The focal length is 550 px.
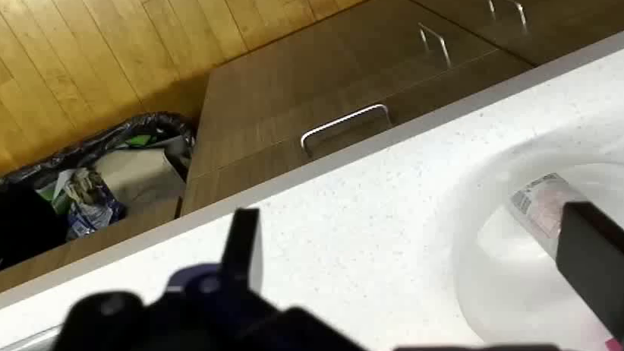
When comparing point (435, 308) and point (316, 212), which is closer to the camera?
point (316, 212)

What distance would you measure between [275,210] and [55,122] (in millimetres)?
1008

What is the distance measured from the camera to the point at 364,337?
1.974ft

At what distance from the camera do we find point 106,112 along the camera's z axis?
1.329 meters

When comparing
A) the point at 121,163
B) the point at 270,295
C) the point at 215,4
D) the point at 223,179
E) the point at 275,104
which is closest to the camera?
the point at 270,295

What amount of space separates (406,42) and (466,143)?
374 millimetres

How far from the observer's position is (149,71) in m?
1.298

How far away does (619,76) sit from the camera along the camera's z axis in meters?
0.502

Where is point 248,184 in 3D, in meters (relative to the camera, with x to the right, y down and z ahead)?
(-0.073, 0.010, 0.634)

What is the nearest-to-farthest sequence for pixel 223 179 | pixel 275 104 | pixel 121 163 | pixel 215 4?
pixel 223 179
pixel 275 104
pixel 121 163
pixel 215 4

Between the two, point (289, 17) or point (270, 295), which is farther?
point (289, 17)

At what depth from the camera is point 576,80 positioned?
49.9 cm

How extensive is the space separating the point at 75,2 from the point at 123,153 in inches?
19.01

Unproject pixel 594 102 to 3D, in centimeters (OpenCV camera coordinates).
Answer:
(25.9, -6.7, 51.0)

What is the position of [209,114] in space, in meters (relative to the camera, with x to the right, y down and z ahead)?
(-0.179, -0.106, 0.957)

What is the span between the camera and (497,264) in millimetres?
571

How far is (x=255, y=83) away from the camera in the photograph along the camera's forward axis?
0.999 meters

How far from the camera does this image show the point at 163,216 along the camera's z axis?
0.659 metres

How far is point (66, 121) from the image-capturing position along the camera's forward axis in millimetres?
1328

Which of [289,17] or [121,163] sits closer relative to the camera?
[121,163]

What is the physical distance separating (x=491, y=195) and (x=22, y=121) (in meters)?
1.193

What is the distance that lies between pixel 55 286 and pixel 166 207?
0.178 meters

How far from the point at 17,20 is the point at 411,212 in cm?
108.3
